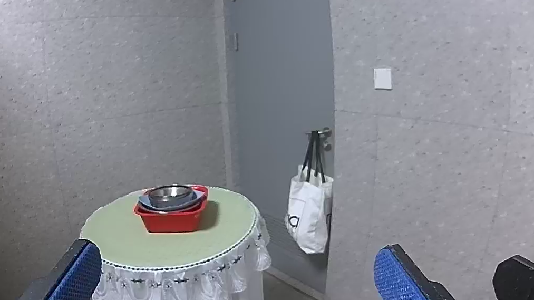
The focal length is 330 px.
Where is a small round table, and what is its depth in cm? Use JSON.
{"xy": [129, 236], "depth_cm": 96.2}
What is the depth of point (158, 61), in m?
1.927
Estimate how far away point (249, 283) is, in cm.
95.8
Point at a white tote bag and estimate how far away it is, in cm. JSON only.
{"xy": [309, 215], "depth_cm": 164.4}
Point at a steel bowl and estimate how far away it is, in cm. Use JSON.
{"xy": [172, 192], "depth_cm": 106.4}
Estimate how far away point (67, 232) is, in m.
1.711
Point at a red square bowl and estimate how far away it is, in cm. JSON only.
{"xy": [172, 219], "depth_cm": 95.1}
